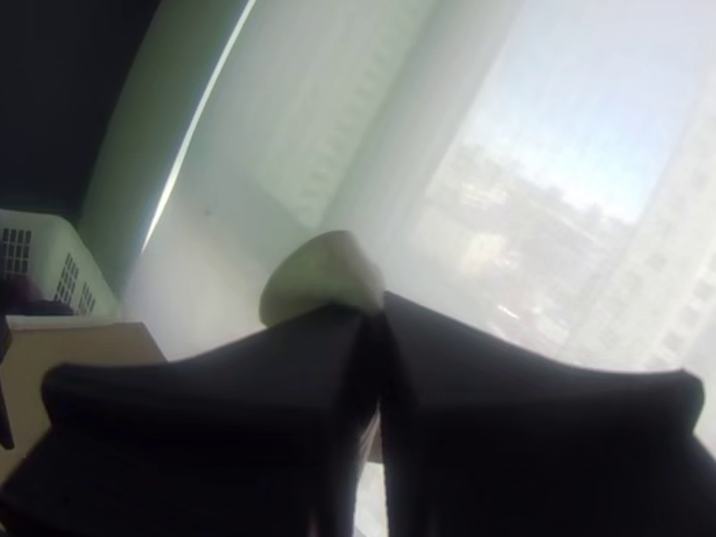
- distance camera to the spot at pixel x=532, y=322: 25.7 in
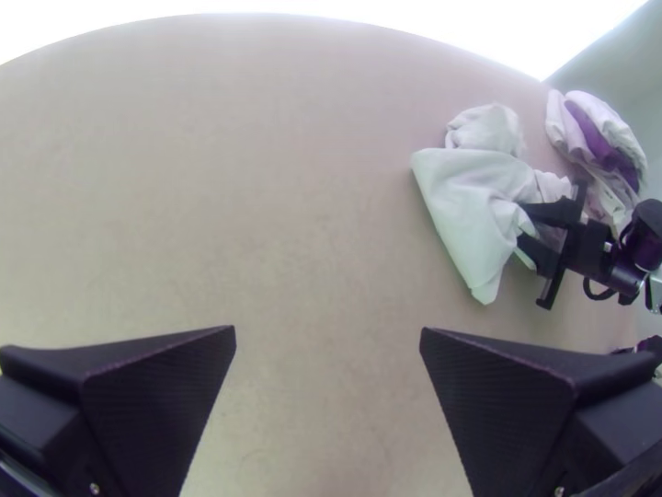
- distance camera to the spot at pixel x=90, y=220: 8.1 in
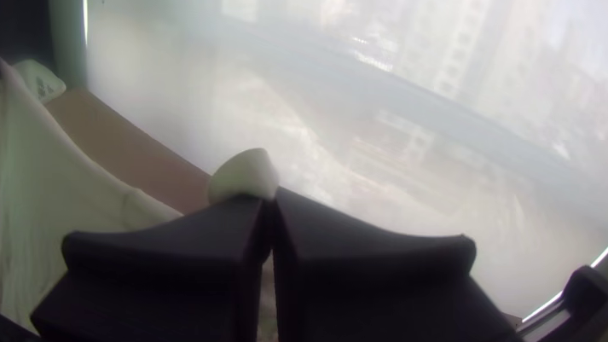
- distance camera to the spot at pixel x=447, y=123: 19.0 in
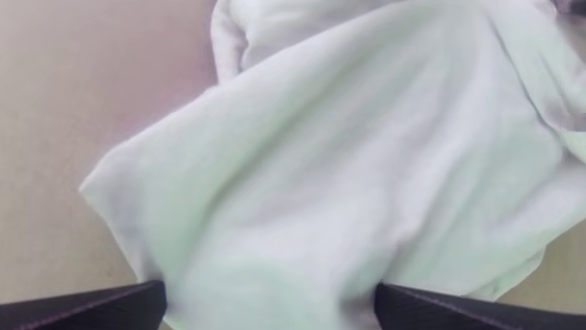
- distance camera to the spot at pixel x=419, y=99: 5.0 in
